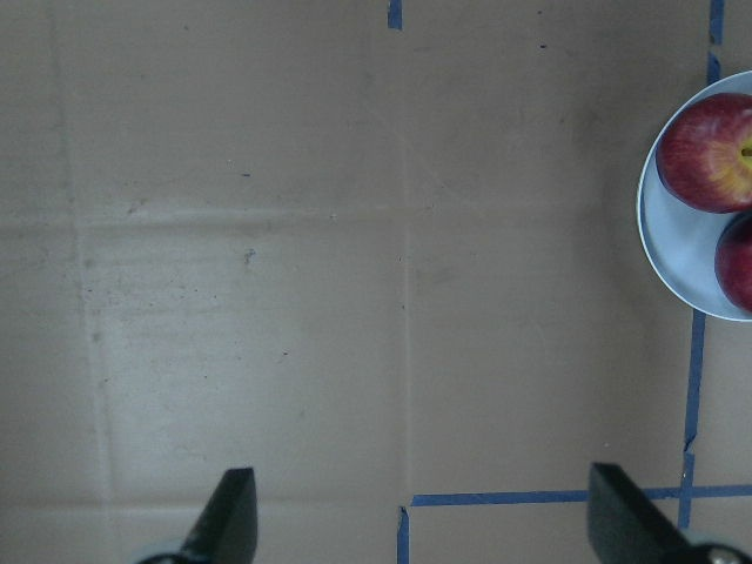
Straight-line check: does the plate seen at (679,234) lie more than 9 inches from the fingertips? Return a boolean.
true
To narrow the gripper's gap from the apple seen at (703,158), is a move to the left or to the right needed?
right
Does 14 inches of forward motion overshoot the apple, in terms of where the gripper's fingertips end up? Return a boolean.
true
